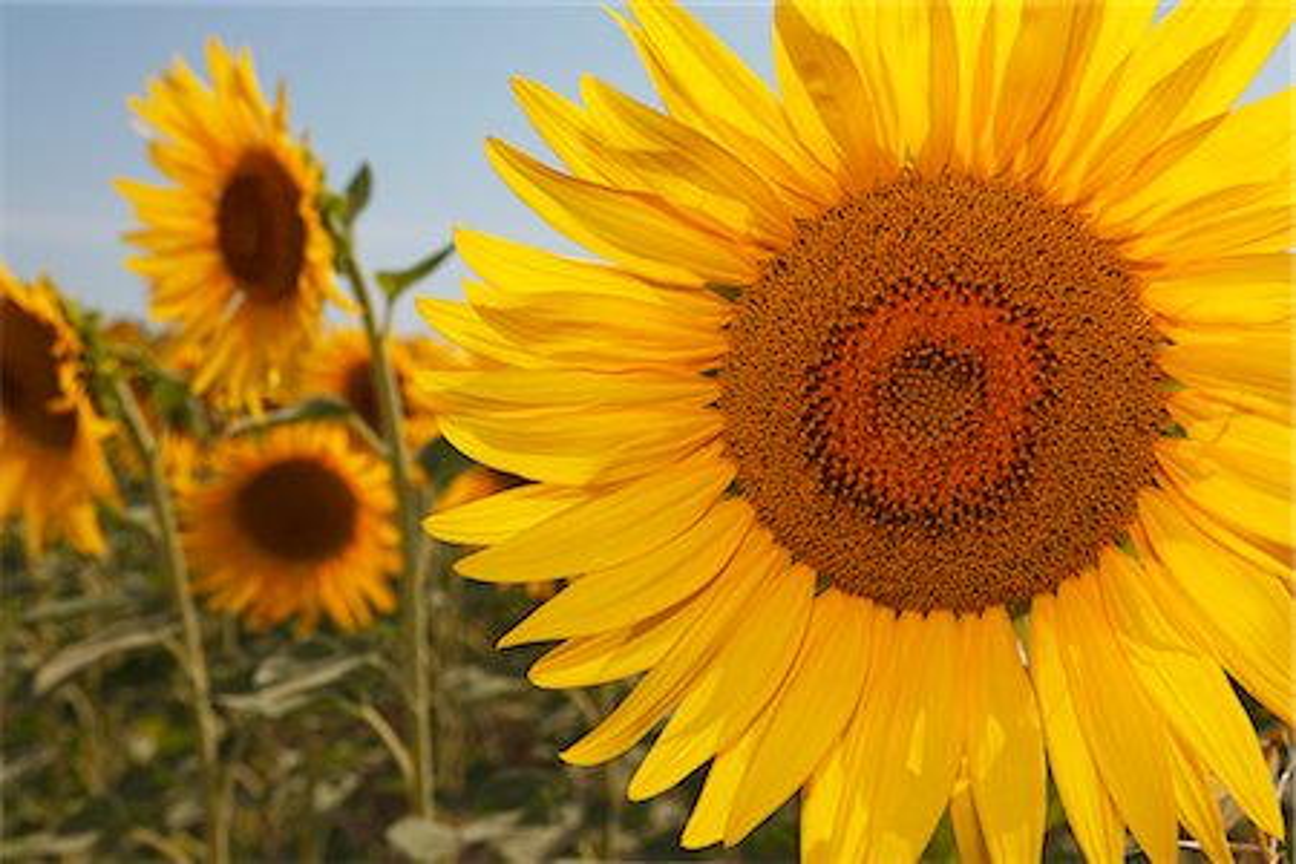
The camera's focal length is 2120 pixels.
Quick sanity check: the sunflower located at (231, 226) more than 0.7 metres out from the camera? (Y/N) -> Y.
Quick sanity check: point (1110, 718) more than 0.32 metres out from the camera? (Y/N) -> Y.
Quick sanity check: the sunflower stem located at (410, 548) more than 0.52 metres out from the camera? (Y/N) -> Y.
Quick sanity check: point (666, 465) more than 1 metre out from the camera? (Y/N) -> N.
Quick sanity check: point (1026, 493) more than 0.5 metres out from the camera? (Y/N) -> Y.
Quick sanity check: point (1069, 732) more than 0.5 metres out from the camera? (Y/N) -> Y.
